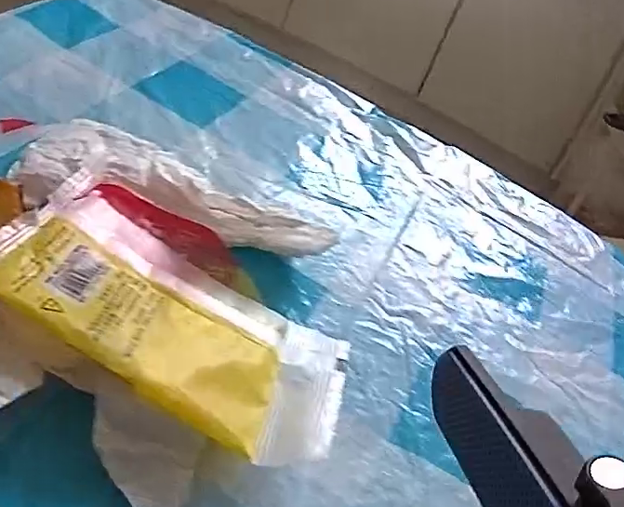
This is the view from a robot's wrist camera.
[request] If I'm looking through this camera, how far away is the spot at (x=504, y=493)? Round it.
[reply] 3 inches
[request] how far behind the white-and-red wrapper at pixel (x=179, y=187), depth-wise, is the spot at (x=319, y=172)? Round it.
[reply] 3 inches
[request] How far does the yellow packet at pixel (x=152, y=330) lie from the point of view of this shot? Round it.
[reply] 7 inches
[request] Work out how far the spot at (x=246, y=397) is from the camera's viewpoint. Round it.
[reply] 7 inches
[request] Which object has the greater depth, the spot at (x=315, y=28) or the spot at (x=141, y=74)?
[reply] the spot at (x=315, y=28)
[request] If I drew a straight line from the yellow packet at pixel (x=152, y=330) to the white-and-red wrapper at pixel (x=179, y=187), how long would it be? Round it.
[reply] 4 inches
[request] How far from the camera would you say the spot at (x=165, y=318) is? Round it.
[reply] 8 inches
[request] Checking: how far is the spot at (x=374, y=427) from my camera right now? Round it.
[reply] 9 inches
